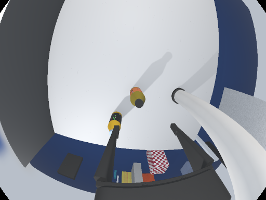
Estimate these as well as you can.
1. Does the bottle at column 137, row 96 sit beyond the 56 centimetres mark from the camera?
Nope
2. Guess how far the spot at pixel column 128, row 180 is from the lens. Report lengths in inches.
About 69.2 inches
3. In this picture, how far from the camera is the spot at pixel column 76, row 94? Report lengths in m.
About 0.498 metres
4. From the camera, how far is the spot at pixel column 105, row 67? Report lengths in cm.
About 46.7 centimetres
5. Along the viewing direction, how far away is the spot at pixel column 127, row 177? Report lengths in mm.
About 1841 millimetres
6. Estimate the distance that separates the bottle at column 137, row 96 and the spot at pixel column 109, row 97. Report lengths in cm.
About 20.6 centimetres
